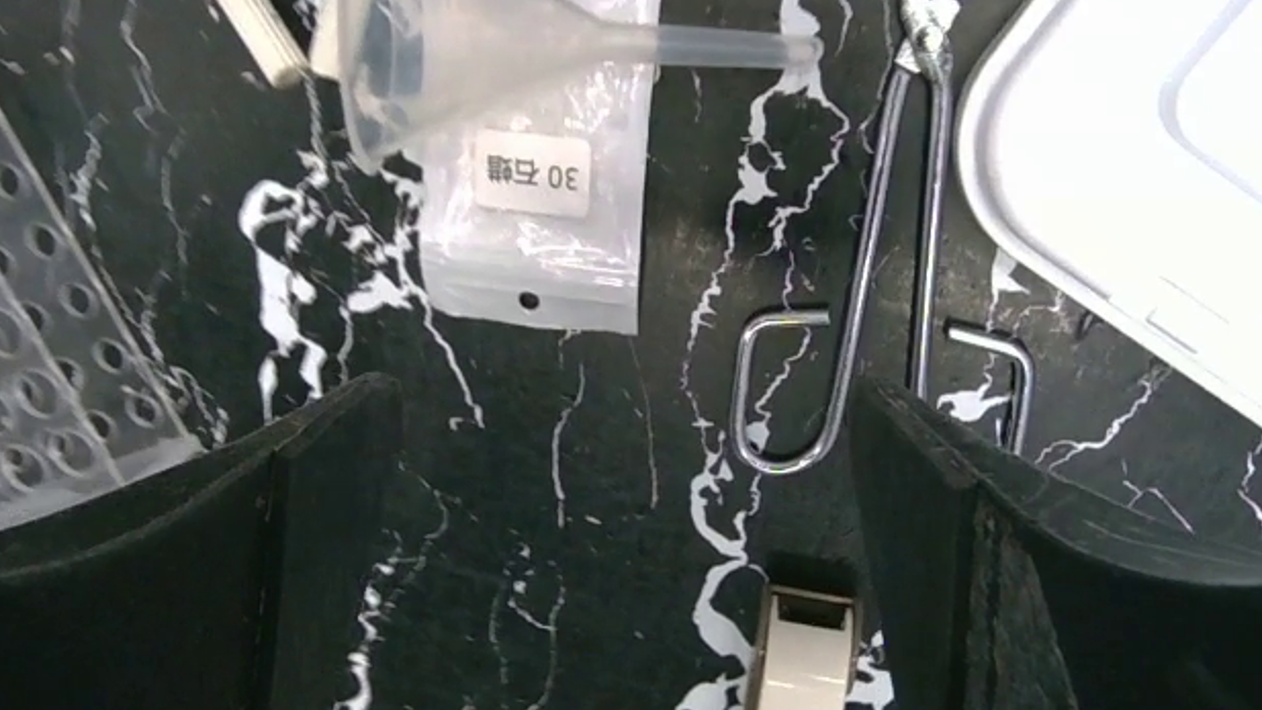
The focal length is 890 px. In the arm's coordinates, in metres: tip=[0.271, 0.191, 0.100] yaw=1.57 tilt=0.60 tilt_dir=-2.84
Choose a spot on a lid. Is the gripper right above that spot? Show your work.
Lid: pixel (1246, 127)
Spot straight below the gripper: (697, 258)
Offset right in the image: about 0.119 m
Offset up in the image: about 0.038 m
Image right, in the arm's axes = (cos(yaw), sin(yaw)) = (cos(1.57), sin(1.57)) = (0.001, 1.000)
Image up, in the arm's axes = (-sin(yaw), cos(yaw)) = (-1.000, 0.001)
Move = offset right * image right + offset up * image up = 0.119 * (0.001, 1.000) + 0.038 * (-1.000, 0.001) = (-0.038, 0.119) m
Target = tip + move = (0.271, 0.191) + (-0.038, 0.119) = (0.233, 0.310) m
Length of the move = sqrt((-0.038)^2 + 0.119^2) = 0.125 m
Lined up (within 0.02 m)? 0.125 >= 0.02, so no
